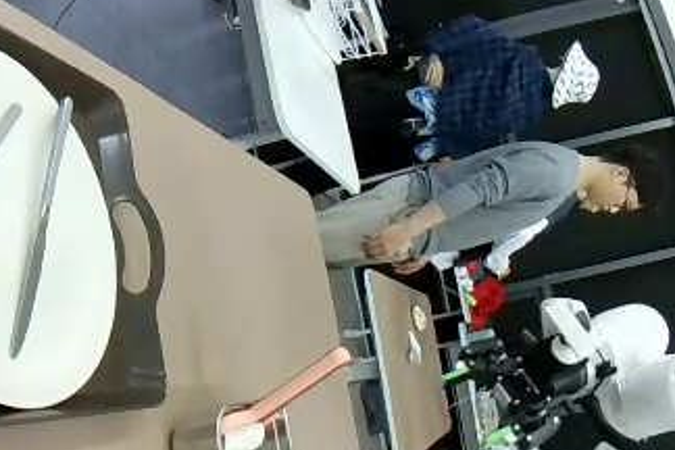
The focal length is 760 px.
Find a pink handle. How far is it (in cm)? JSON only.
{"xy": [334, 359], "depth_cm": 69.8}
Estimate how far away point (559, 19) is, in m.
4.58
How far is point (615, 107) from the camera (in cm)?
439.4
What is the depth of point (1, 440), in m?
0.47
